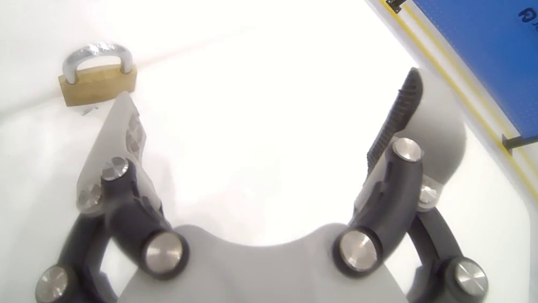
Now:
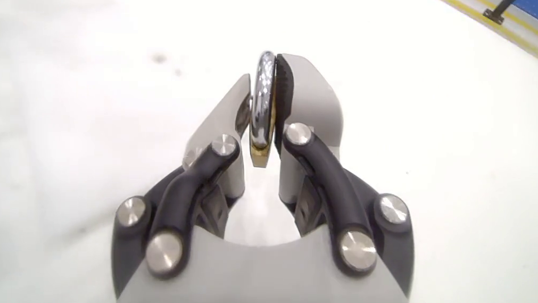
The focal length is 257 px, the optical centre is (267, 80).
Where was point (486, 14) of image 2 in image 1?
[388, 1]
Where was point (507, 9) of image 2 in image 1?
[405, 2]
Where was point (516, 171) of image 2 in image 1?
[358, 125]
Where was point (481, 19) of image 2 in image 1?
[383, 7]
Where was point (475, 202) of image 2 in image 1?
[320, 144]
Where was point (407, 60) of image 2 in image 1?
[301, 25]
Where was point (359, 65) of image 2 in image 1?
[257, 20]
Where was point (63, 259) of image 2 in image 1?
out of view
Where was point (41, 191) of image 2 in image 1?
out of view
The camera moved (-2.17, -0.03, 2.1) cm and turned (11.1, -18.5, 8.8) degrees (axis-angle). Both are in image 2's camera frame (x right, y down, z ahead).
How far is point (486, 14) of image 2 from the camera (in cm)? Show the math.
In image 1: (388, 1)
Lens distortion: too large to triangulate
Depth ≈ 164.4 cm
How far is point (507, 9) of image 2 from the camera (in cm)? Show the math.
In image 1: (405, 2)
Lens distortion: too large to triangulate
Depth ≈ 162.0 cm
